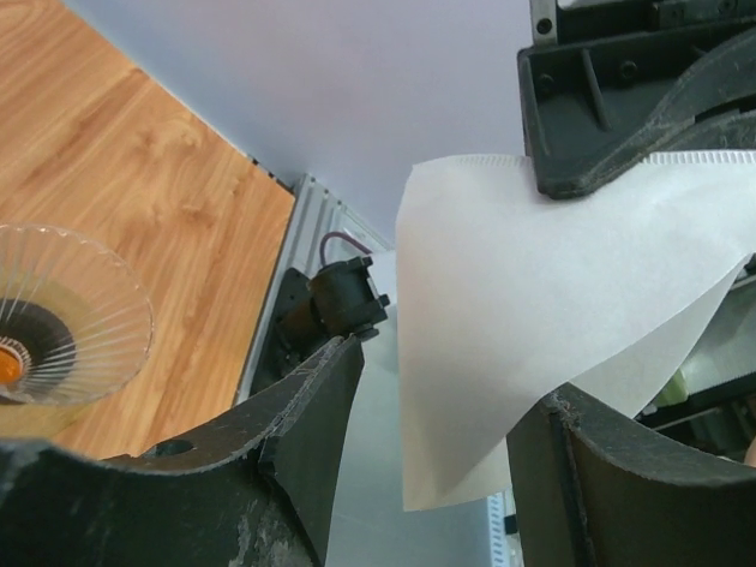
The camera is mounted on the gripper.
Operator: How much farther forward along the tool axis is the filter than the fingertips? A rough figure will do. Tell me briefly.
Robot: Close to 9 cm.
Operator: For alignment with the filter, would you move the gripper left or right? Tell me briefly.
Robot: Left, I think.
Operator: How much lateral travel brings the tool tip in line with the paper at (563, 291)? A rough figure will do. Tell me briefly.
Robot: 3 cm to the right or so.
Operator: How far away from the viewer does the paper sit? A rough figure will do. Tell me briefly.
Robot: Somewhere near 13 cm.
